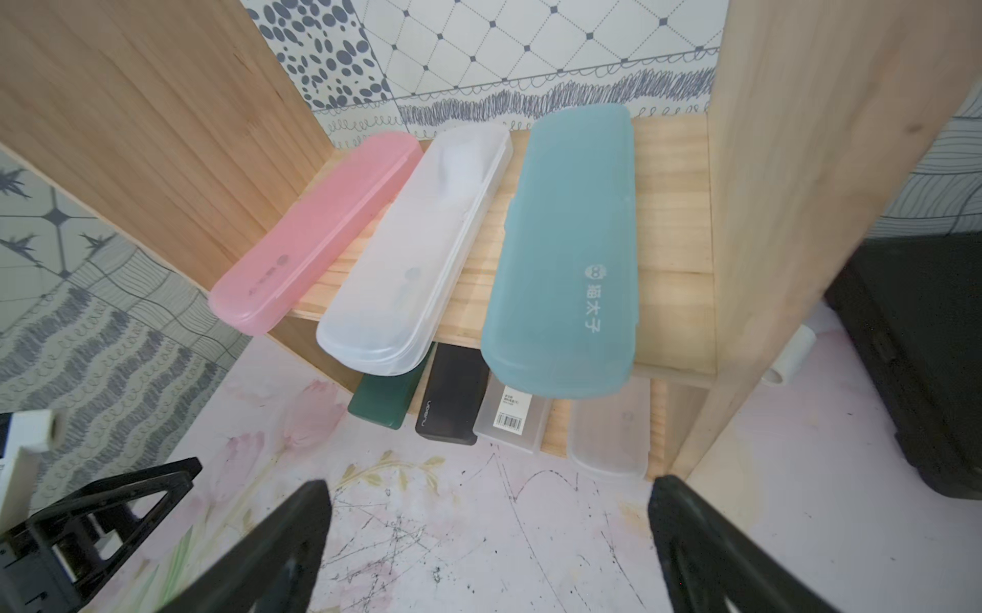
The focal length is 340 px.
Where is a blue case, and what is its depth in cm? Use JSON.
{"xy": [563, 265], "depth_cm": 18.4}
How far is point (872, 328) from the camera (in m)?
0.355
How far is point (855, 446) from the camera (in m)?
0.343
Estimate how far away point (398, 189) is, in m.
0.312
